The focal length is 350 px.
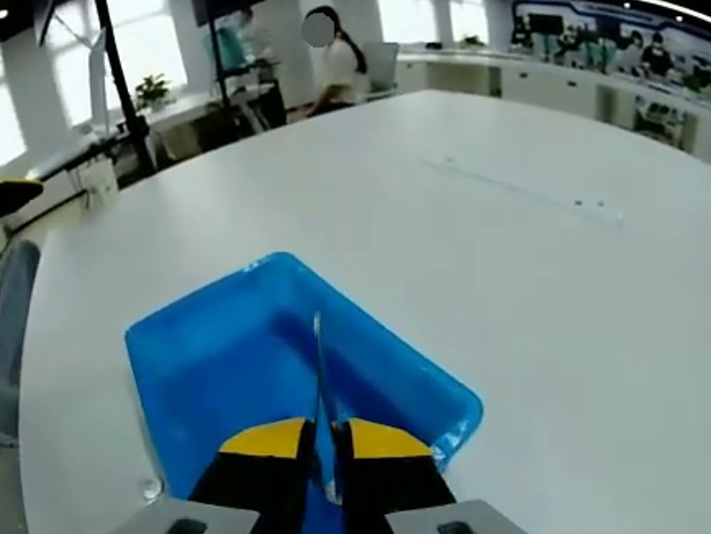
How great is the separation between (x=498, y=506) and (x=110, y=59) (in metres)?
1.01

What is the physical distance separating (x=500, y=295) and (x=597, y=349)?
8.9 cm

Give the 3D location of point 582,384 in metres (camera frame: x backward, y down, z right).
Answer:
(-0.176, 0.075, 0.145)

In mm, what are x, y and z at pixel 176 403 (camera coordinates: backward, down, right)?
(-181, 86, -108)

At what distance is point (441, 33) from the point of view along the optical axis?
499.6 cm

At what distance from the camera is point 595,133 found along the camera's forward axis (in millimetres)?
598

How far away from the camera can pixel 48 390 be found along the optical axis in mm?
192

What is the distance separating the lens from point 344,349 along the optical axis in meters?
0.20

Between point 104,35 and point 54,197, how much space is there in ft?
12.67

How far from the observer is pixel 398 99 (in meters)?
0.94

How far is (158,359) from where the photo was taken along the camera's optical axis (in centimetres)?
19.0

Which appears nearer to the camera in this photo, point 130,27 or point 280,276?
point 280,276

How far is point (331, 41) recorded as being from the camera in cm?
179.8

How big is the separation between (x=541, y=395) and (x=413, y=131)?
562 mm

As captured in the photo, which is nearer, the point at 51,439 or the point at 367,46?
the point at 51,439

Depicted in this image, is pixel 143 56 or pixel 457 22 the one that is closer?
pixel 143 56

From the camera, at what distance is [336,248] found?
12.82 inches

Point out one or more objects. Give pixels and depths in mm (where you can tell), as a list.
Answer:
- tweezers (318, 362)
- blue container (194, 357): 212 mm
